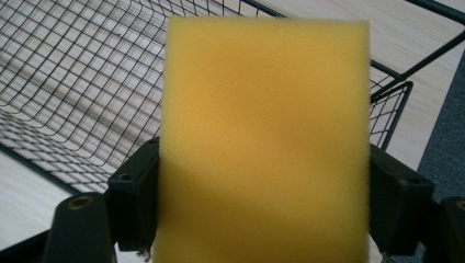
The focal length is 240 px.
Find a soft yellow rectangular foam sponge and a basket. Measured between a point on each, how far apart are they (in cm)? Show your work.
Soft yellow rectangular foam sponge: pixel (263, 182), depth: about 7.4 cm
Basket: pixel (82, 46), depth: about 22.4 cm
Gap across the image: about 17.9 cm
Depth gap = 22.4 - 7.4 = 15.0 cm
Straight-line distance = sqrt(gap across the image^2 + depth gap^2) = sqrt(17.9^2 + 15.0^2) = 23.4 cm
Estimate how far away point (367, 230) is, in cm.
7.6
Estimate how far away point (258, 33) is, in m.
0.07
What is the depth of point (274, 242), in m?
0.07
